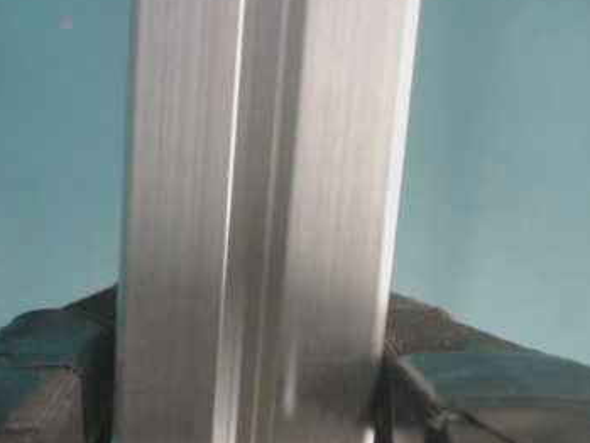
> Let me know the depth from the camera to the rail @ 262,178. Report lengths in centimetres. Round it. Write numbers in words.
Twelve centimetres
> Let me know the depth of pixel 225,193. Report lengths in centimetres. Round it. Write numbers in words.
Twelve centimetres
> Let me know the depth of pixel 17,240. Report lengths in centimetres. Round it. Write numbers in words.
Forty-one centimetres
